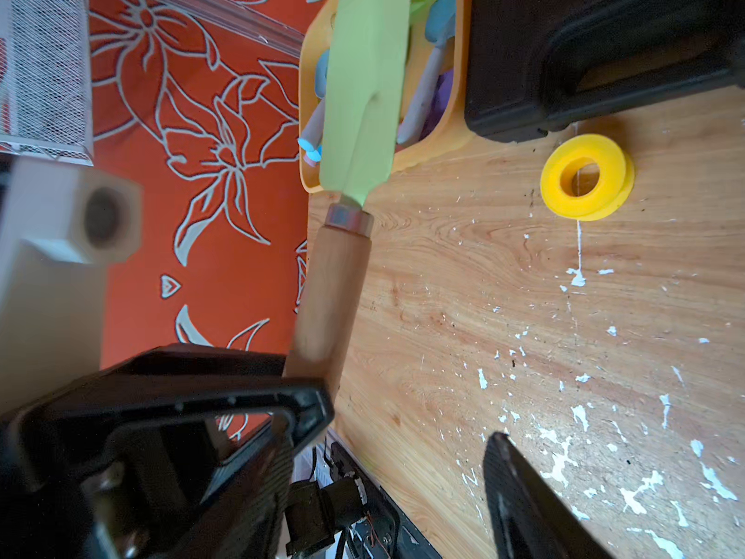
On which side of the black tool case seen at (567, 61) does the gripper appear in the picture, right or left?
left
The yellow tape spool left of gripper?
No
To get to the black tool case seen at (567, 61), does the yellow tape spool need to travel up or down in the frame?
up
